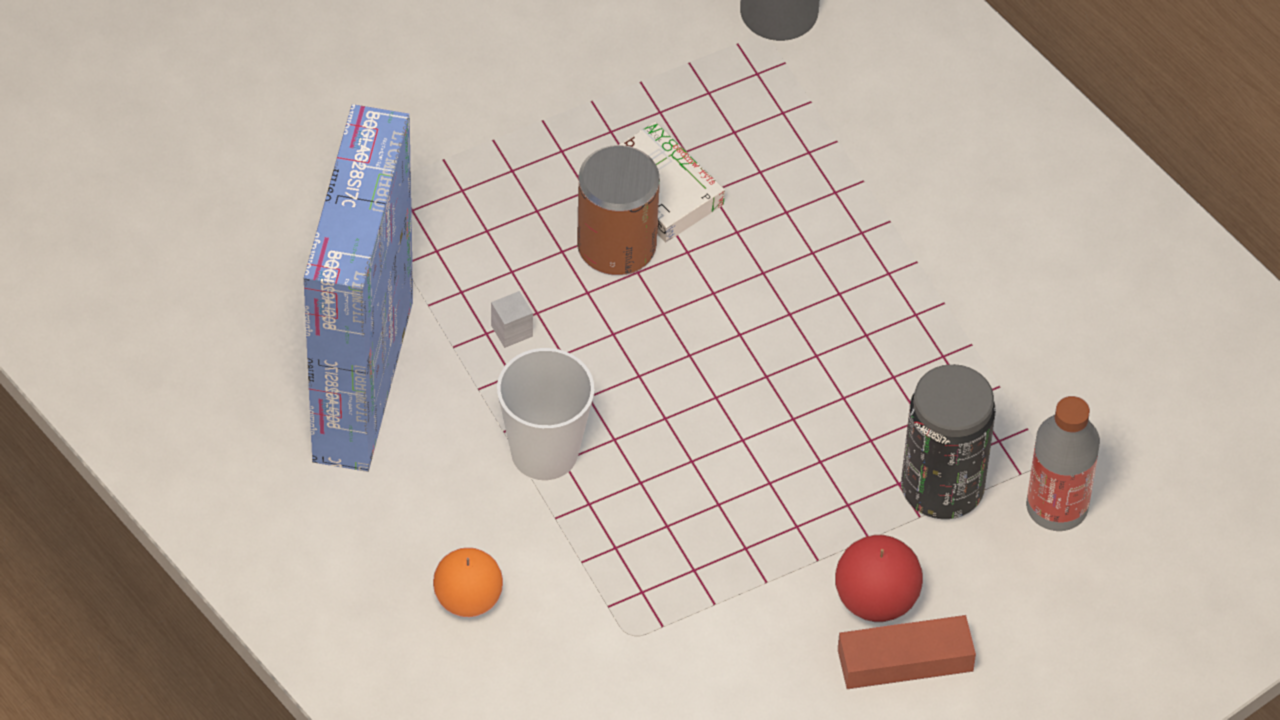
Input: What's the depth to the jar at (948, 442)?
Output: 4.66 m
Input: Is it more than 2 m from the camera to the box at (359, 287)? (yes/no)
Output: yes
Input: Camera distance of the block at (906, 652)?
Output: 4.65 m
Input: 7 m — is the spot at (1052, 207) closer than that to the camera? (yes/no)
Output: yes
